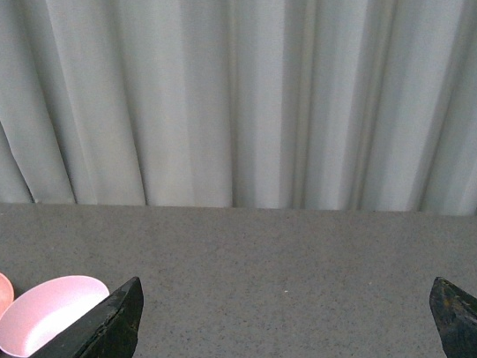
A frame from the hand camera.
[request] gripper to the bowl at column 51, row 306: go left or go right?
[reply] left
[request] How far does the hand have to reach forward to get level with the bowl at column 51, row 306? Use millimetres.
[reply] ~247 mm
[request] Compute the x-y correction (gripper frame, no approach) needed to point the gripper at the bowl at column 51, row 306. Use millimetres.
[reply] left by 266 mm, then down by 266 mm
